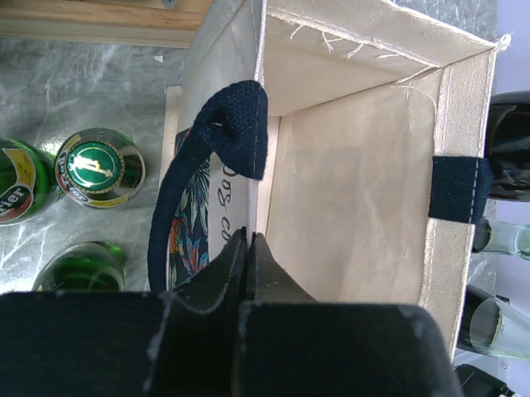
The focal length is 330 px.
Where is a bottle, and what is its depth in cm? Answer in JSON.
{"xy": [28, 185], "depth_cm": 21.3}
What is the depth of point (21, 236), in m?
0.305
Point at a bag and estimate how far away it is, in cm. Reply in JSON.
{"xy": [368, 200], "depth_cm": 26.9}
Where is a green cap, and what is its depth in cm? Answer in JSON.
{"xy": [94, 163], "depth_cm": 16.1}
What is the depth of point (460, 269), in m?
0.201
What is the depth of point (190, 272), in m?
0.200
